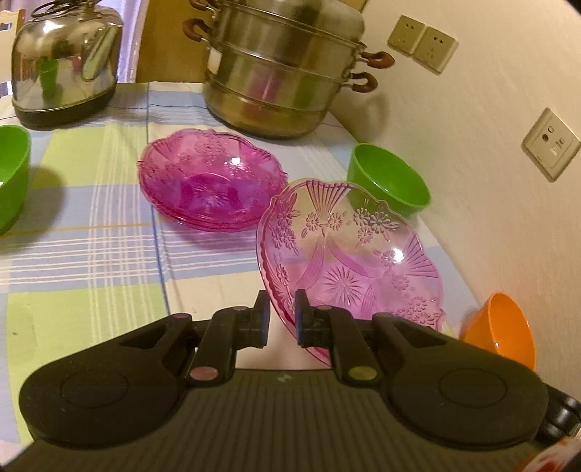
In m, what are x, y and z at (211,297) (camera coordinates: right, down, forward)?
(-0.070, 0.065, 0.252)

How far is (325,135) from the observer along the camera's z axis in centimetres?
56.8

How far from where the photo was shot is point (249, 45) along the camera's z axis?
34.0cm

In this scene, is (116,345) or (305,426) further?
(116,345)

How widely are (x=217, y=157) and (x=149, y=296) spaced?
0.691 ft

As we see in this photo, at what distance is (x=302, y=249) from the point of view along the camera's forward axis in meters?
0.222

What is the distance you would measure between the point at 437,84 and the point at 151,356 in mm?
586

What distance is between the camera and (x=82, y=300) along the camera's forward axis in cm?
19.5

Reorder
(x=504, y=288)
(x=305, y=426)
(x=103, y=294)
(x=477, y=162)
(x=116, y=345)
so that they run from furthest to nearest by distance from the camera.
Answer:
1. (x=477, y=162)
2. (x=504, y=288)
3. (x=103, y=294)
4. (x=116, y=345)
5. (x=305, y=426)

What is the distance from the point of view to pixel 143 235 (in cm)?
26.7

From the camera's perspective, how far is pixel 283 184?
326mm

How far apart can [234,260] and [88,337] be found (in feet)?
0.566

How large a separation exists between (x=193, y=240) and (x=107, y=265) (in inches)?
3.90

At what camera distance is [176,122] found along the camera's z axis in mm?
421

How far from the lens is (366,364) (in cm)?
6.3

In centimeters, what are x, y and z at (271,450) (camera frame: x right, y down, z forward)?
(-0.2, 4.0, 3.7)

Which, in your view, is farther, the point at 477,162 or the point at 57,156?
the point at 477,162

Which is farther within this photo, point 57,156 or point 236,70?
point 236,70

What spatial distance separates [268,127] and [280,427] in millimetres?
452

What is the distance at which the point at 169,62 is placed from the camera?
0.481 m

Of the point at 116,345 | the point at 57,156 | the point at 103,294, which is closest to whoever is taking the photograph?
the point at 116,345

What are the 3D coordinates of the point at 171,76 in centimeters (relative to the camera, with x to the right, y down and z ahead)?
(-25.7, -35.2, 51.1)

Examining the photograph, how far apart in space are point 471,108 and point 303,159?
33.6 centimetres
